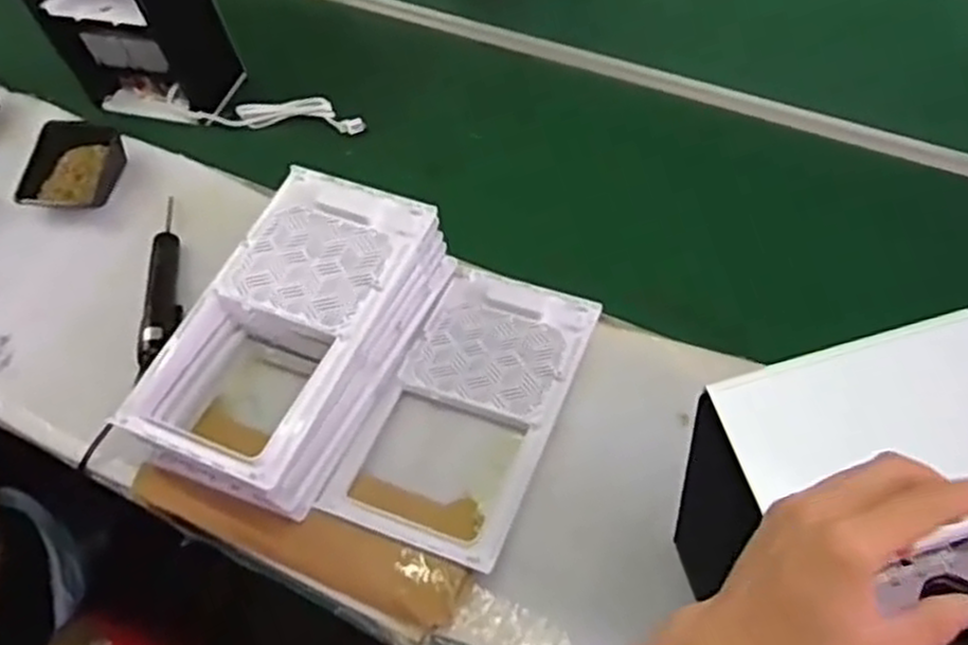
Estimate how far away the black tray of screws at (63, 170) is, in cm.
118.4
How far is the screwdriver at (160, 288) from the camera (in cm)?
106.2
